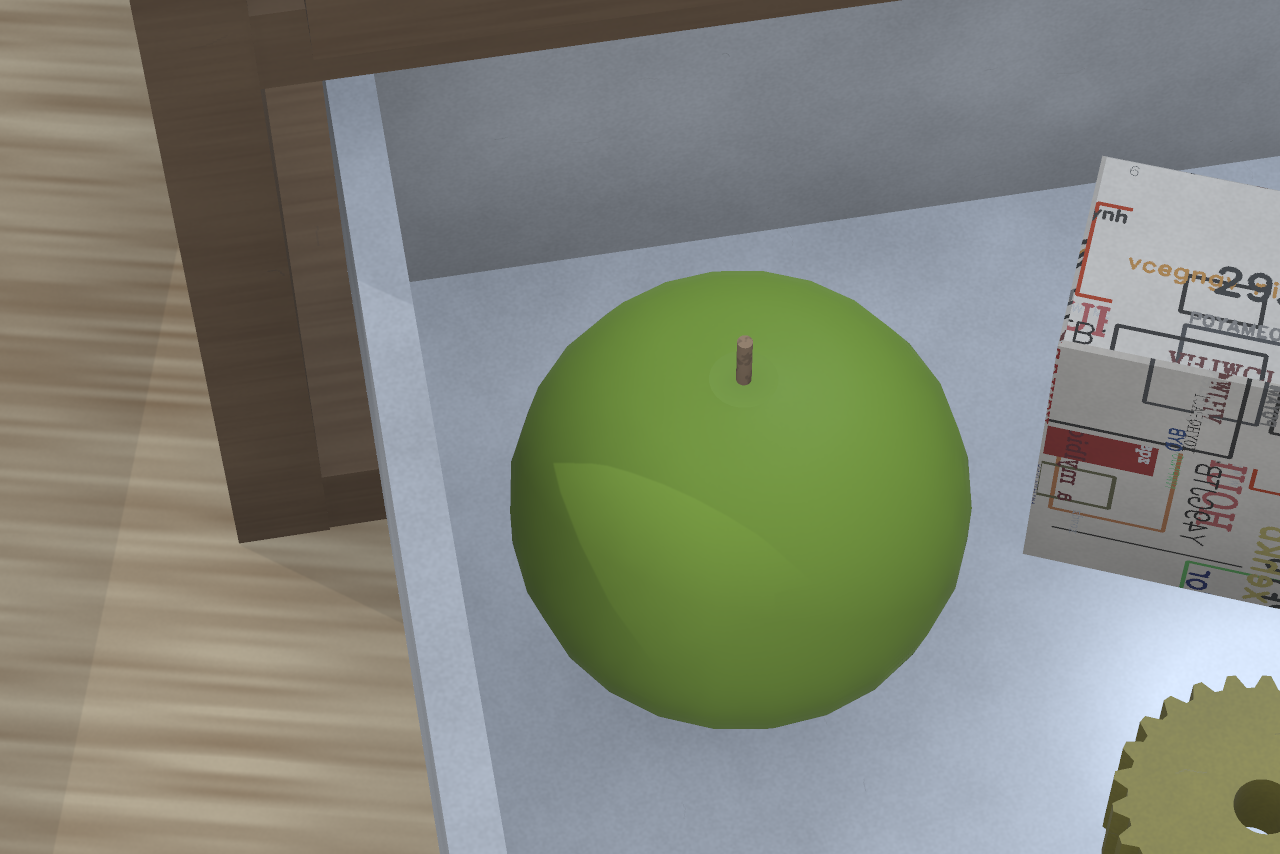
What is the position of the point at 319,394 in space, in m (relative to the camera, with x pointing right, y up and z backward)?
(-0.060, 0.006, -0.617)

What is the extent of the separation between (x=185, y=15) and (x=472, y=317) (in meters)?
0.137

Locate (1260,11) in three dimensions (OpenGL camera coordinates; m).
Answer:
(0.113, 0.076, -0.605)

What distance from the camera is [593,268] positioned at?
62.9 centimetres

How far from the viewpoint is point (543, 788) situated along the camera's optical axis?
56.7cm

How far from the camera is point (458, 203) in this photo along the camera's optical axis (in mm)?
610

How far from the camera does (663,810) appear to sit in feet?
1.851

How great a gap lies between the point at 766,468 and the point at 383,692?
112 millimetres

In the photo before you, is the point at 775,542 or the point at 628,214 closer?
the point at 775,542

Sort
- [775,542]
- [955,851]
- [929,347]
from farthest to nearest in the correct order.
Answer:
[929,347] > [955,851] > [775,542]

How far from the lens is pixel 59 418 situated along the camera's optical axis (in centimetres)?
63.5

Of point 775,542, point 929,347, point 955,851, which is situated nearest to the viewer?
point 775,542

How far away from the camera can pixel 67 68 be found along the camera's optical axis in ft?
2.244

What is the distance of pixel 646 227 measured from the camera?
626mm

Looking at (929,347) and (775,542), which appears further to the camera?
(929,347)

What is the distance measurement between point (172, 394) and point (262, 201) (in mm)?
110

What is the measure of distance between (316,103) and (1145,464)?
7.52 inches

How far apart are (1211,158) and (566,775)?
0.593 feet

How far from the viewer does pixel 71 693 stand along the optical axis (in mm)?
601

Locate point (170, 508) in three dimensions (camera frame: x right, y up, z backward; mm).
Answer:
(-88, -15, -624)

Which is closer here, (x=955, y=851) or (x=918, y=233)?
(x=955, y=851)

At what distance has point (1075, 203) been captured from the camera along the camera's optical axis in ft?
2.089

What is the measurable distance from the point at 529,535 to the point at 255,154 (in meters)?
0.076
